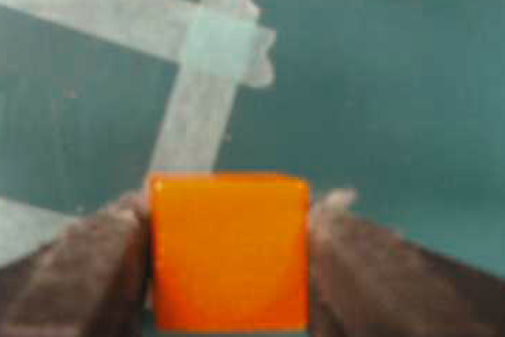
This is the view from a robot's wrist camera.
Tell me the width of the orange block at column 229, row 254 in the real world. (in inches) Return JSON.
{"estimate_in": 1.0}
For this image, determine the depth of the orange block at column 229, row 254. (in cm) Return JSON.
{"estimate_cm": 14.6}
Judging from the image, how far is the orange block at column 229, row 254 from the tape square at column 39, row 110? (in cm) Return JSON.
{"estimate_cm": 4.5}
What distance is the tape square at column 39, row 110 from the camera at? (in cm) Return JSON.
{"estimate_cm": 16.3}
